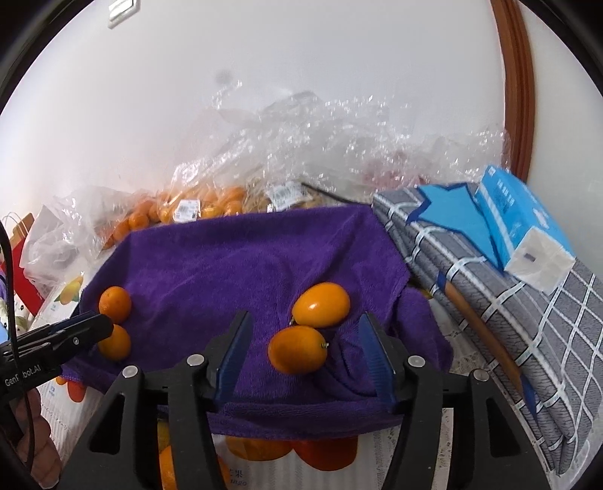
Q: What's the camera depth reading for the surface at x=402, y=86 (cm)? Say it as you would aloud.
A: thirty centimetres
Q: Camera-to-surface at x=221, y=285 range (cm)? Say it as you would aloud.
A: twenty-one centimetres
Q: How far does the surface at x=362, y=252 lie from the point of view of this shot (cm)? Say it as you would aloud.
A: twenty-one centimetres
Q: Does the camera see the surface at x=462, y=331 from a shorter distance than the surface at x=231, y=304? True or false?
A: true
Q: So how far away from us is the surface at x=116, y=199 in this picture (cm)? Say it as you would aloud.
A: twenty-nine centimetres
Q: I want to know how far the surface at x=452, y=135 is from the camera. Give it in cm. Say it as you would aloud.
A: thirty-three centimetres
